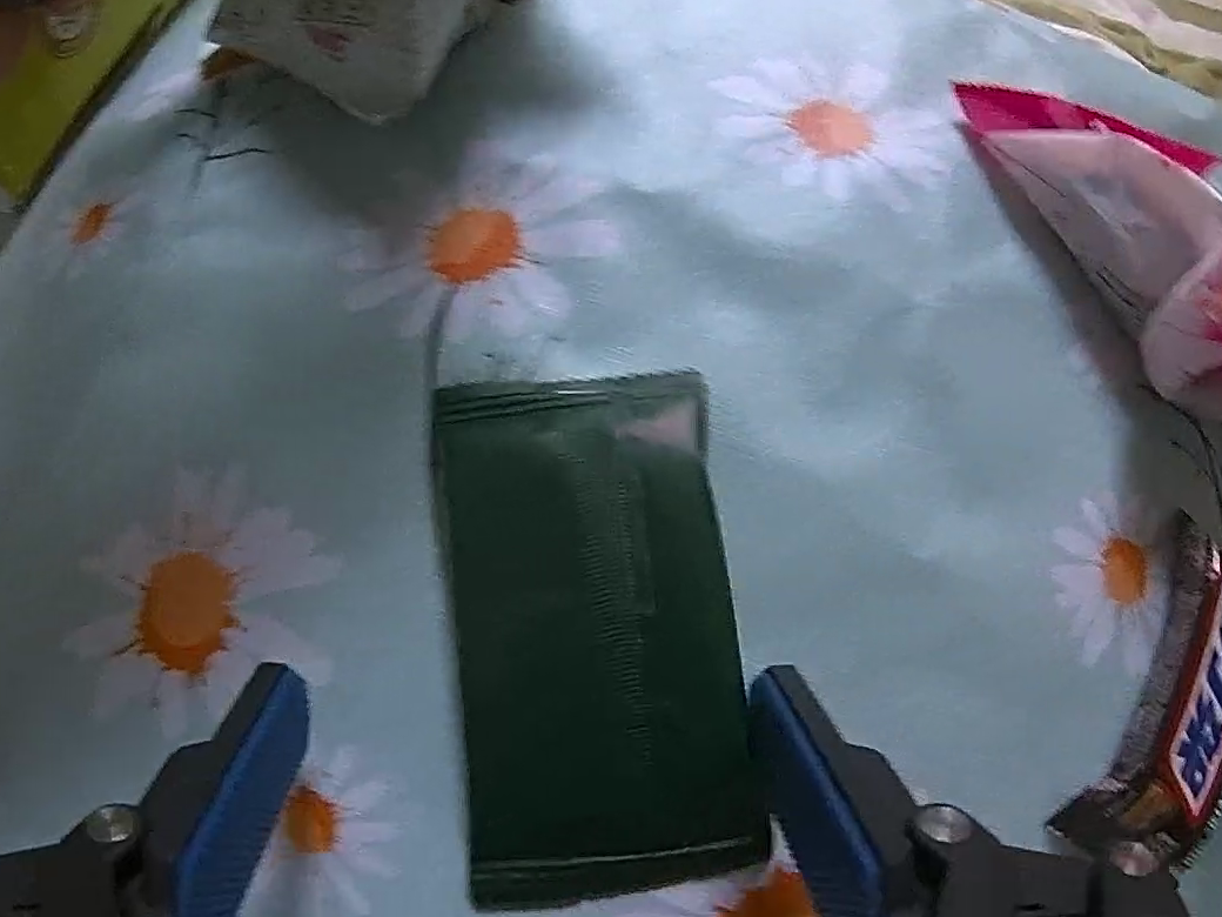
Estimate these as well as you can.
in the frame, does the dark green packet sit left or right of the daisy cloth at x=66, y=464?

right

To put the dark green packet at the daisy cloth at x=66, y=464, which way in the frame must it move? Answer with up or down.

up

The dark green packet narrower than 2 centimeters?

no

